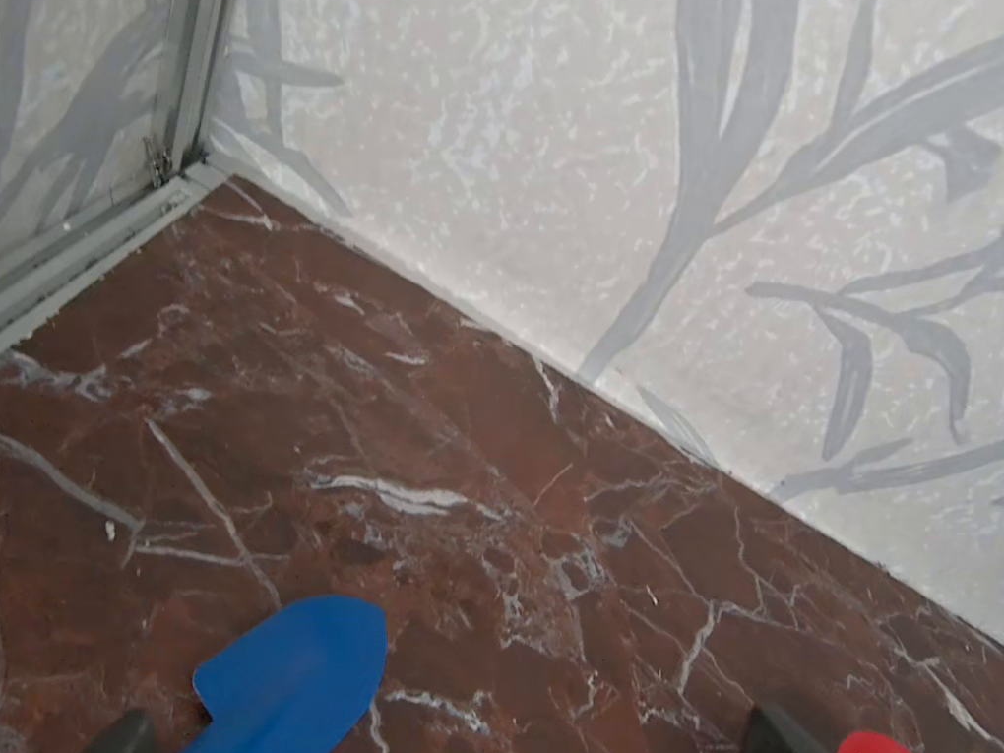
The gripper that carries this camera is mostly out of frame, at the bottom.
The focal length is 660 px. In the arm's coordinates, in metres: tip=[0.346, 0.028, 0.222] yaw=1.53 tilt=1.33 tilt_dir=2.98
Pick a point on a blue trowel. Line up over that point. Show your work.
Blue trowel: pixel (285, 688)
Spot straight below the gripper: below the image
Gap right in the image ≈ 0.023 m
Gap up in the image ≈ 0.093 m
Image right, in the arm's axes = (cos(yaw), sin(yaw)) = (cos(1.53), sin(1.53)) = (0.041, 0.999)
Image up, in the arm's axes = (-sin(yaw), cos(yaw)) = (-0.999, 0.041)
Move = gap right * image right + gap up * image up = 0.023 * (0.041, 0.999) + 0.093 * (-0.999, 0.041) = (-0.092, 0.027) m
Goal = tip + move = (0.346, 0.028) + (-0.092, 0.027) = (0.254, 0.055) m
Distance to move = sqrt((-0.092)^2 + 0.027^2) = 0.096 m
Lined up before moving (within 0.02 m)? 0.096 >= 0.02, so no
